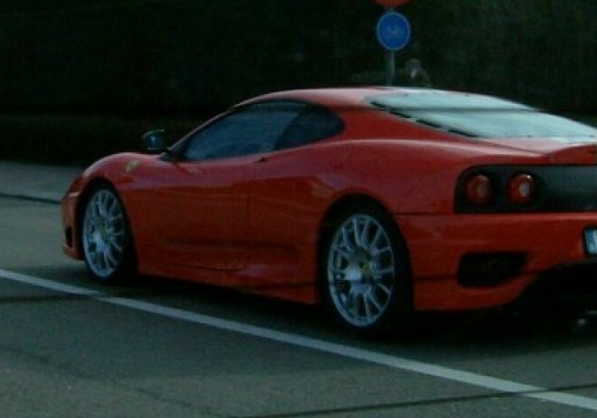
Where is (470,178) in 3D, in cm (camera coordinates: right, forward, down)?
(81, 699, -14)

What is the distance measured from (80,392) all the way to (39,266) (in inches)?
175

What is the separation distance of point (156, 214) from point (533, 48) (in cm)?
1300

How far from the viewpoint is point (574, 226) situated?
7018 millimetres

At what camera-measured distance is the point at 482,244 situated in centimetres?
692

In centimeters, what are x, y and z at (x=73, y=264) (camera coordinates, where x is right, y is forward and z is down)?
(-161, 1077, 40)

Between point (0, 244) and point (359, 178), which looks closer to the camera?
point (359, 178)

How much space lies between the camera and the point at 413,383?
644 centimetres

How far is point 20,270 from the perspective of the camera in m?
10.4

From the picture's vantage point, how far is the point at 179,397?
622 cm

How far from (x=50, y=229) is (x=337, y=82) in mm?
7275

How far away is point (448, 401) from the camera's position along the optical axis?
20.0 ft

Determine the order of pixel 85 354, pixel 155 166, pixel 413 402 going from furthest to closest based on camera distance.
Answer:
pixel 155 166
pixel 85 354
pixel 413 402

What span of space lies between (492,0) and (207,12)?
13.9ft

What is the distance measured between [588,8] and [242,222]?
13.6 meters

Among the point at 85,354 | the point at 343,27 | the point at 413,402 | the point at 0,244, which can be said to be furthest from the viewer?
the point at 343,27

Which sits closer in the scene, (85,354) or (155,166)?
(85,354)

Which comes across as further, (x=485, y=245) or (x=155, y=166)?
(x=155, y=166)

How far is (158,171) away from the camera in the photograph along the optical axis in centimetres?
901

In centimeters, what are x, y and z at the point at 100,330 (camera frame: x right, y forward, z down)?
(-103, 787, 64)

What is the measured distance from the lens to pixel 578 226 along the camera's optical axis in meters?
7.03

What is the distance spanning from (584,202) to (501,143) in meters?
0.51

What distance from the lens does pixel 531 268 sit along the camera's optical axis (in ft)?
22.9
